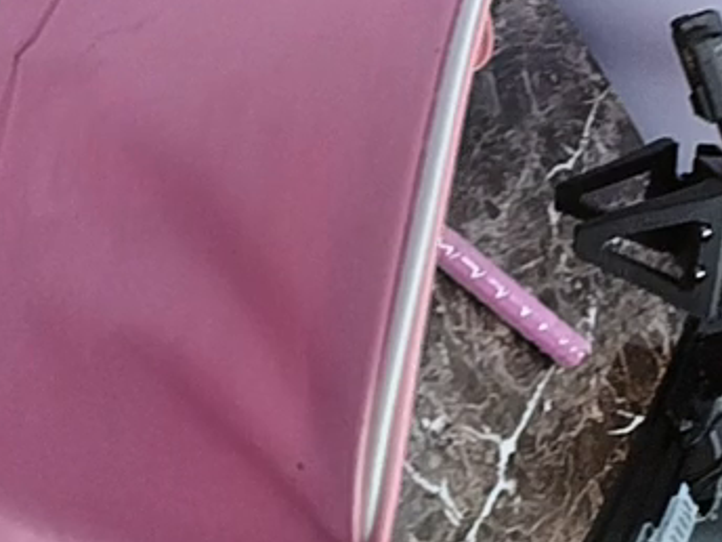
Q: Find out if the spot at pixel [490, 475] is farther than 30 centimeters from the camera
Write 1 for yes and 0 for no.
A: 1
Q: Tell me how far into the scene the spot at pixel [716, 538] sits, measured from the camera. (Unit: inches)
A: 25.0 inches
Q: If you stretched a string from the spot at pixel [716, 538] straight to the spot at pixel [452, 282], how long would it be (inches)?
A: 16.5 inches
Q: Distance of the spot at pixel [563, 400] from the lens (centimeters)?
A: 53.7 centimeters
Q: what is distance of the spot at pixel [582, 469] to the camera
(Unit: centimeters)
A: 53.2 centimeters
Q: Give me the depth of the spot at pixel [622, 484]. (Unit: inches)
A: 22.0 inches
